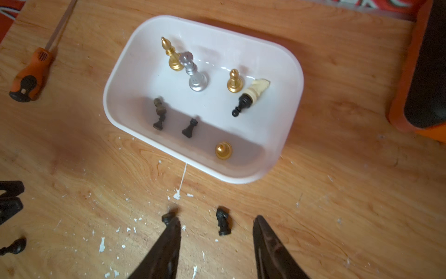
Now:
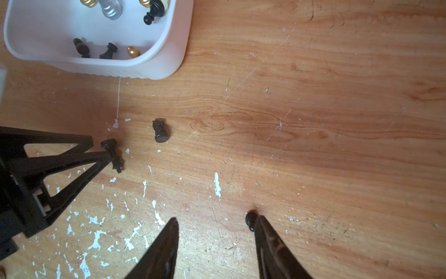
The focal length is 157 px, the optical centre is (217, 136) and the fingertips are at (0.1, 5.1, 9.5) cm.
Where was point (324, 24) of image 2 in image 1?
[407, 176]
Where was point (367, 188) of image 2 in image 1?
out of view
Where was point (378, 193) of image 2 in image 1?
out of view
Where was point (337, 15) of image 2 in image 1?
[421, 172]
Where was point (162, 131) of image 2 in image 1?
[225, 227]
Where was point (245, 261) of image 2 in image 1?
out of view
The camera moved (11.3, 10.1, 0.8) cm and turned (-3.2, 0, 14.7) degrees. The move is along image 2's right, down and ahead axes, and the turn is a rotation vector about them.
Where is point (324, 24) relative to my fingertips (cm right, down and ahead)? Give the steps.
In image 1: (407, 176)
Lens distortion: small, but non-square pixels can throw off triangulation
Depth by eye ~ 19.1 cm
Right of the camera ~ 13.1 cm
Down from the camera ~ -12.7 cm
From the fingertips = (right, down, depth) - fingertips = (13.1, -12.7, 19.1) - (0.1, 5.1, 9.5) = (13.0, -17.8, 9.6) cm
If I closed now, would that point be between the fingertips? no
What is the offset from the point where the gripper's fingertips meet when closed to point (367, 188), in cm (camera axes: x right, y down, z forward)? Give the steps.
In image 1: out of view, so can't triangulate
Depth by eye ~ 16.7 cm
Right of the camera ~ 16.0 cm
Down from the camera ~ 5.2 cm
From the fingertips = (right, down, depth) - fingertips = (16.0, 5.2, 16.7) - (0.1, 5.1, 9.5) = (15.9, 0.1, 7.2) cm
If I closed now, would that point be between the fingertips? no
